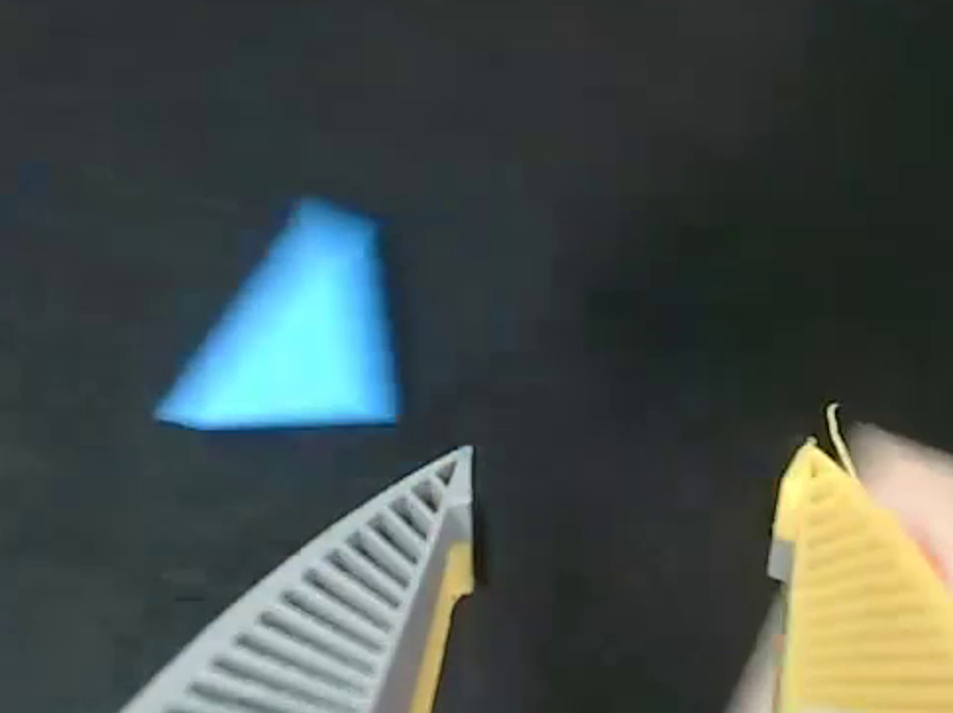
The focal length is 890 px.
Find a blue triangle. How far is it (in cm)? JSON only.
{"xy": [297, 338], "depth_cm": 15.2}
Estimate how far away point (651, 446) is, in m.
0.158
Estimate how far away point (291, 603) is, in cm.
9.6
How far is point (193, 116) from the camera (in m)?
0.144
